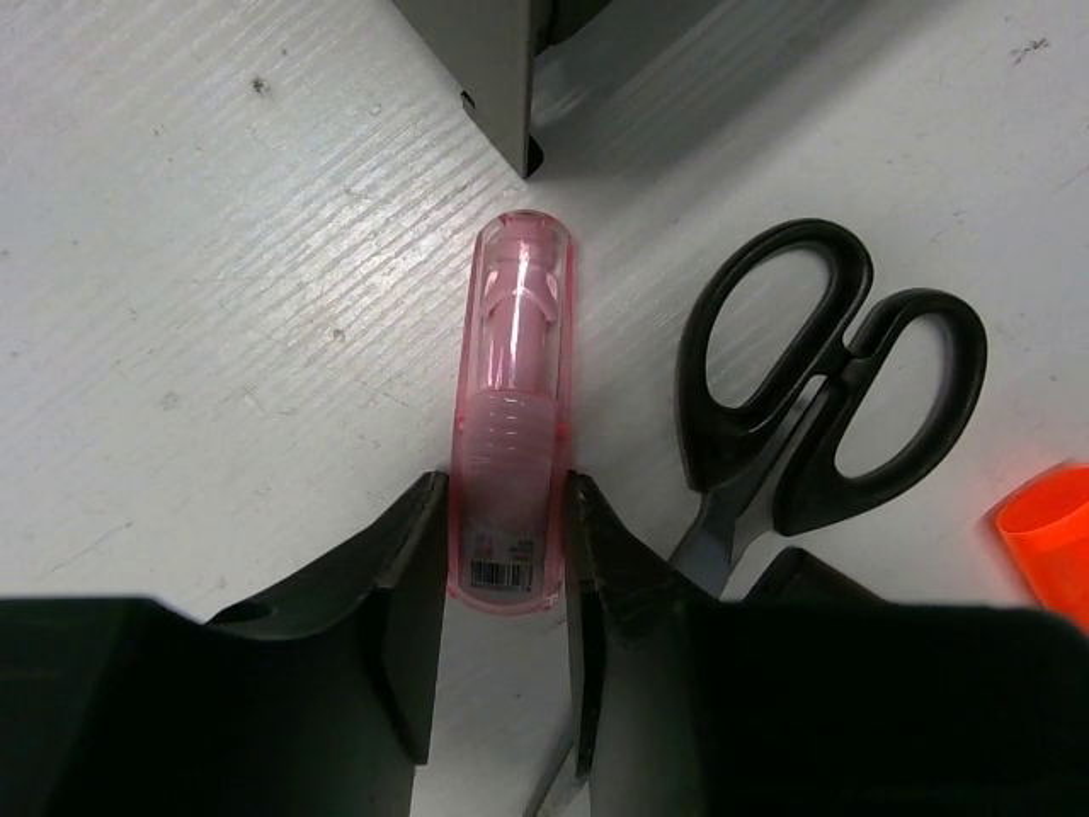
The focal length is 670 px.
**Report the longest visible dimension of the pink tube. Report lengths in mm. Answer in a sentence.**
The physical length of the pink tube comes to roughly 86 mm.

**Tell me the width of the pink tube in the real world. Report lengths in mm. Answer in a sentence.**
The pink tube has a width of 25 mm.

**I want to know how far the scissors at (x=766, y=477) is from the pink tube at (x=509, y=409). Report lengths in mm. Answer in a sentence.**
As the crow flies, the scissors to the pink tube is 60 mm.

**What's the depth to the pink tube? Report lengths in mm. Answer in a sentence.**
The image puts the pink tube at a depth of 140 mm.

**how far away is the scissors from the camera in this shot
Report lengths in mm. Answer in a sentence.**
Measured from the camera, the scissors are 149 mm away.

